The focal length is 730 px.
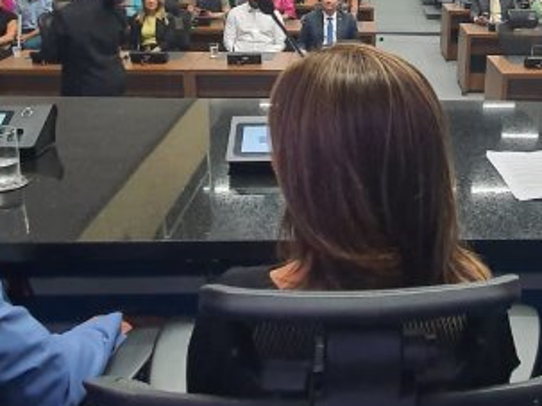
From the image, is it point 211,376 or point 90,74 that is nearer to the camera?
point 211,376

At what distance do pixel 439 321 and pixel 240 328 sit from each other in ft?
0.58

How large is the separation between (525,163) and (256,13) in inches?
193

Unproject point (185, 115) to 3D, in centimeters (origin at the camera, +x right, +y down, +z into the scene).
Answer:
(-24, -25, 216)

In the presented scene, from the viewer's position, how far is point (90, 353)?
46.6 inches

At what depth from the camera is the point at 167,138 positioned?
6.33 feet

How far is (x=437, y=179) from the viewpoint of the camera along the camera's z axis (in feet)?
2.79

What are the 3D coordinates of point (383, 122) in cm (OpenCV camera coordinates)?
(13, -9, 82)

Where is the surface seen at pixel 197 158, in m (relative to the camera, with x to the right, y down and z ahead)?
(-0.17, -0.11, 1.79)

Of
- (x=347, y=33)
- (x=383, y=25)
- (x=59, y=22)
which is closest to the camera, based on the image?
(x=59, y=22)

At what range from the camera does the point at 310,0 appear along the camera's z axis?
8744 millimetres

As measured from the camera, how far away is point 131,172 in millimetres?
1684

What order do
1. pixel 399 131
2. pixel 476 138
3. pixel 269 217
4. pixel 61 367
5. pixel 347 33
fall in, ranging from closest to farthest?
pixel 399 131
pixel 61 367
pixel 269 217
pixel 476 138
pixel 347 33

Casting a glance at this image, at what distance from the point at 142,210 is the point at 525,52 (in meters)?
5.50

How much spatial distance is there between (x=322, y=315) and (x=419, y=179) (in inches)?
12.7

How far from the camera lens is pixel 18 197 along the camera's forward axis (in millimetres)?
1561

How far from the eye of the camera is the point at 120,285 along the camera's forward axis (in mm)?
1848

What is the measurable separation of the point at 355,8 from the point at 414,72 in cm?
612

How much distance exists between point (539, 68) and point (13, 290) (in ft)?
14.4

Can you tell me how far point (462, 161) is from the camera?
1686 millimetres

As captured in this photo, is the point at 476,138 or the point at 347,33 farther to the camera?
the point at 347,33

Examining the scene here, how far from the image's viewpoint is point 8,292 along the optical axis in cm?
176
